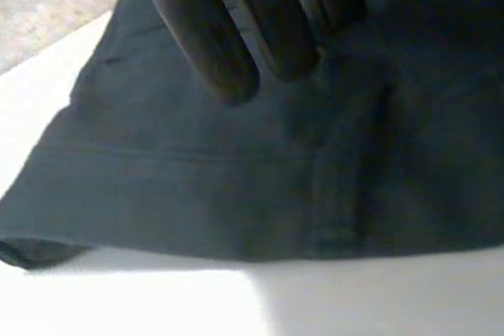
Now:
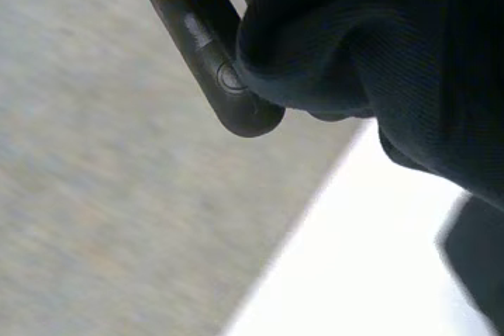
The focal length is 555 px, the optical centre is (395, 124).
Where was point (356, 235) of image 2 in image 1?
[59, 93]
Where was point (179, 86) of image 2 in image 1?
out of view
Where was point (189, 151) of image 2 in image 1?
out of view
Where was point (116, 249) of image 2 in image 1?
out of view
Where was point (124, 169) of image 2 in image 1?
out of view
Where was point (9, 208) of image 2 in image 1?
out of view
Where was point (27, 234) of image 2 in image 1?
out of view
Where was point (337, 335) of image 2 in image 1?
out of view
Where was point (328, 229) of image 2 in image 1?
[37, 83]
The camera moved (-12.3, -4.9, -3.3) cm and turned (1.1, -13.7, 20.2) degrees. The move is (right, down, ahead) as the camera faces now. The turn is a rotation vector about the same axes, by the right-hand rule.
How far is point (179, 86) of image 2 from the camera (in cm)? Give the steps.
Same point in image 1: out of view, so can't triangulate
Estimated depth ≈ 59.0 cm
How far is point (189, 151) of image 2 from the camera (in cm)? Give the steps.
Same point in image 1: out of view, so can't triangulate
Estimated depth ≈ 59.9 cm
